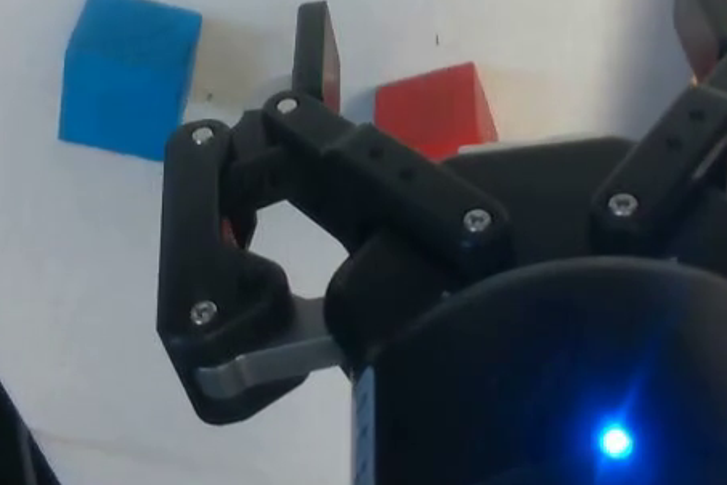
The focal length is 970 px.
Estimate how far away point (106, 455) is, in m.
0.669
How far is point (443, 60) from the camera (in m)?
0.456
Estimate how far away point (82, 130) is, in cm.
42.4
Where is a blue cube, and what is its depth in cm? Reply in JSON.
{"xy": [130, 55], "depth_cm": 40.7}
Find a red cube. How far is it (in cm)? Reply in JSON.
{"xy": [437, 111], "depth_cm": 43.6}
